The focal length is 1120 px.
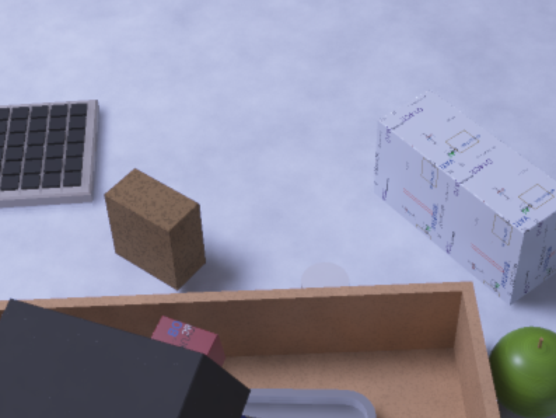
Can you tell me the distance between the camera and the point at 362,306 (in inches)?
33.60

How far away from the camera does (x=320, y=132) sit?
3.527ft

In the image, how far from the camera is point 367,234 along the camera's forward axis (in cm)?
98.4

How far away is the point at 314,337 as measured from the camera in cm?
88.0

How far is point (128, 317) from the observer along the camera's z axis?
0.85 m

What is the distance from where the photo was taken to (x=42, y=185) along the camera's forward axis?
101.1 cm

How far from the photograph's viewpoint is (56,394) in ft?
2.28

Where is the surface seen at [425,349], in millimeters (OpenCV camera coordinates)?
(117, 112, 896)

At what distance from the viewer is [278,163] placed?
104.8 cm

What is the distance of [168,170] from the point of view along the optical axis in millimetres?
1045
